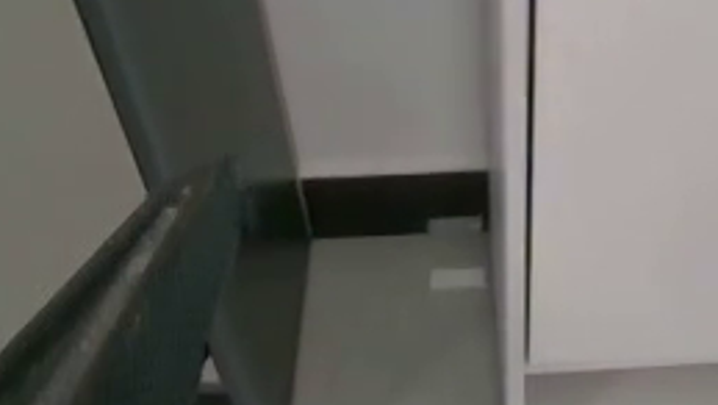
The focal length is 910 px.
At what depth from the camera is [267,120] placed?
0.63 meters

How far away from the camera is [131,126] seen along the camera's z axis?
40.4 centimetres

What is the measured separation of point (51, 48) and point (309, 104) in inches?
12.24

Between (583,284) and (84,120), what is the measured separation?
0.809ft

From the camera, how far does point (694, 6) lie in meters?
0.34

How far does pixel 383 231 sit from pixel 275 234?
0.443 feet

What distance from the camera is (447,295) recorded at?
27.34 inches

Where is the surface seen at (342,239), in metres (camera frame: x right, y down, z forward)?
(-0.010, 0.030, 0.742)

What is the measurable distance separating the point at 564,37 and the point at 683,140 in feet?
0.26

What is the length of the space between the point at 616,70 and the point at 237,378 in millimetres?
286

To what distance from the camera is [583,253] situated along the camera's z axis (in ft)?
1.44

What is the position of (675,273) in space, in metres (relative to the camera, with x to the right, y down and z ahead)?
(0.163, 0.036, 0.446)

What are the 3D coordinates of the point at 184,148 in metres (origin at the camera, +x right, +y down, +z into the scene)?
(-0.081, -0.026, 0.455)

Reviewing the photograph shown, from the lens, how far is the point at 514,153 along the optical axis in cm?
40.2

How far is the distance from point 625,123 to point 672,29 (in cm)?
5.0

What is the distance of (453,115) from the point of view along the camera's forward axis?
674 mm

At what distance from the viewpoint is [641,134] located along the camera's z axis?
15.16 inches

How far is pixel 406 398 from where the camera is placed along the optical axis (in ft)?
2.09

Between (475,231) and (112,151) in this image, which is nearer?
(112,151)
